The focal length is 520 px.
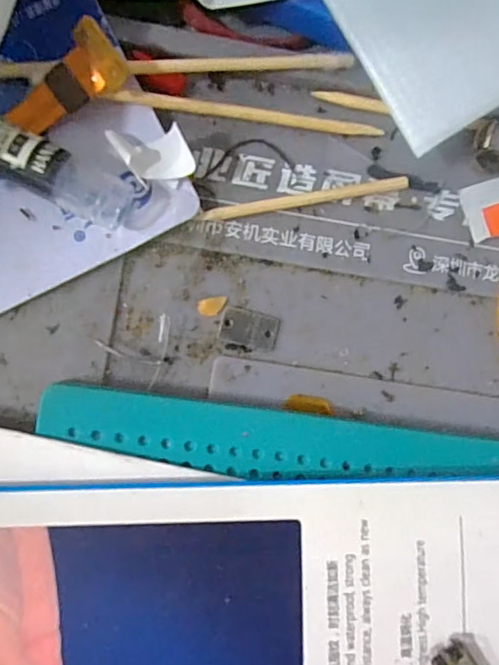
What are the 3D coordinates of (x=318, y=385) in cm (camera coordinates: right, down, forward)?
(1.4, 1.0, 10.3)

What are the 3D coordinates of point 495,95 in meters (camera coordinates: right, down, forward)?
(0.043, -0.042, 0.091)

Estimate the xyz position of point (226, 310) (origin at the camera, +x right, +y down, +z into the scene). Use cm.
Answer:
(-0.4, -0.4, 10.3)

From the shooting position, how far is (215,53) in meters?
0.103

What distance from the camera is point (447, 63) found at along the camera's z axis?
0.092 metres

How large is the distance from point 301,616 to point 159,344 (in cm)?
5.5

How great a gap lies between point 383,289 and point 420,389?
0.022 m

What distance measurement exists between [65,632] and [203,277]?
0.066 metres

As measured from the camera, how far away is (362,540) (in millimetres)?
90

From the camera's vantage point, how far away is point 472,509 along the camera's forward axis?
92 millimetres

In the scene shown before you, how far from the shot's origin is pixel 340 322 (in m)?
0.105

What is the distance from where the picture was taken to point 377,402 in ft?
0.338

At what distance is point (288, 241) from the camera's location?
0.104m

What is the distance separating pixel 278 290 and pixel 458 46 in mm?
54

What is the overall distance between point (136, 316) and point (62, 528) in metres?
0.040

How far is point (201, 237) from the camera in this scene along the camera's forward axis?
0.103 m

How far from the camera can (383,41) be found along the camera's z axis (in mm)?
92

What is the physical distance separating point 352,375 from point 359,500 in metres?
0.025
